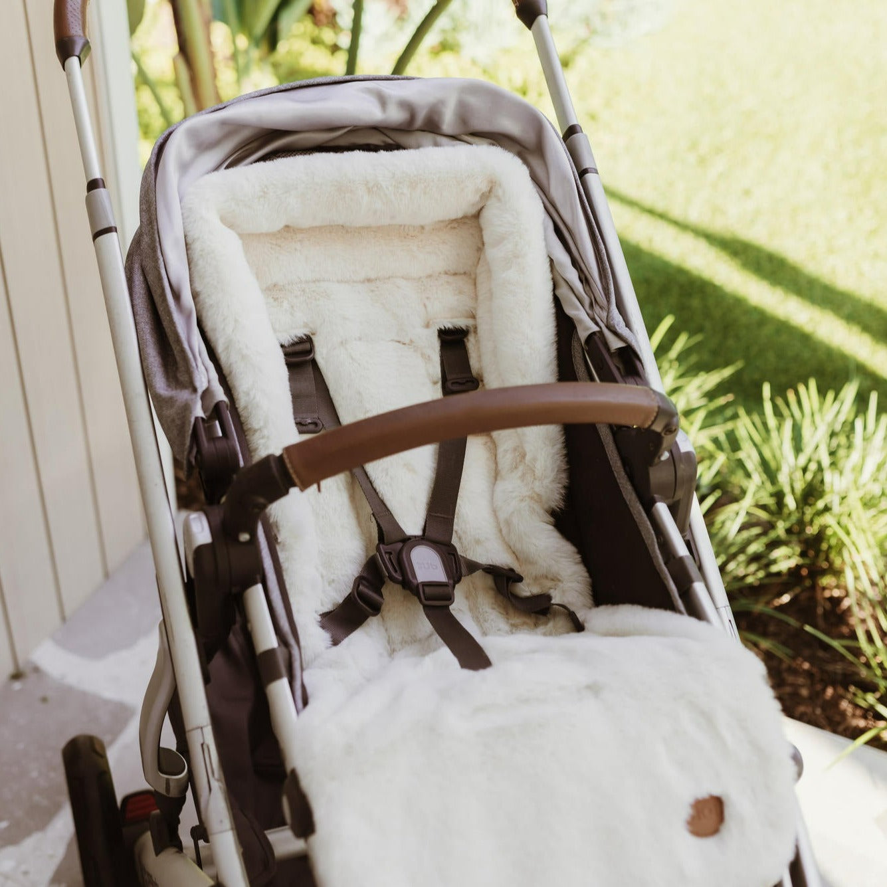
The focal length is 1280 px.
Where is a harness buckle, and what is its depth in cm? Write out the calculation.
Location: (423, 569)
Opposite edges: (378, 545), (455, 587)
Size in pixels = √((455 - 378)² + (587 - 545)²) = 88 px
True size ≈ 8.5 cm
Distance from the camera = focal length × true size / size in pixels = 1280 × 8.5 / 88 = 123.6 cm
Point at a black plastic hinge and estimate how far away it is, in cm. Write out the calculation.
Location: (216, 452)
Opposite edges: (214, 503), (220, 401)
Size in pixels = √((220 - 214)² + (503 - 401)²) = 102 px
True size ≈ 8.5 cm
Distance from the camera = focal length × true size / size in pixels = 1280 × 8.5 / 102 = 106.7 cm
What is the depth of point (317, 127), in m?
1.213
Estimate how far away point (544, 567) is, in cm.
126.2
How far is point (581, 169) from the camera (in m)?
1.264
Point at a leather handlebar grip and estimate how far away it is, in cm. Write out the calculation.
Location: (474, 420)
Opposite edges: (283, 454), (664, 396)
Size in pixels = √((664 - 283)² + (454 - 396)²) = 385 px
True size ≈ 28.2 cm
Distance from the camera = focal length × true size / size in pixels = 1280 × 28.2 / 385 = 93.8 cm
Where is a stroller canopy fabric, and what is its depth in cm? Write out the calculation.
Location: (339, 127)
Opposite edges: (127, 259), (567, 153)
Size in pixels = √((567 - 127)² + (259 - 153)²) = 453 px
True size ≈ 42.7 cm
Distance from the camera = focal length × true size / size in pixels = 1280 × 42.7 / 453 = 120.7 cm
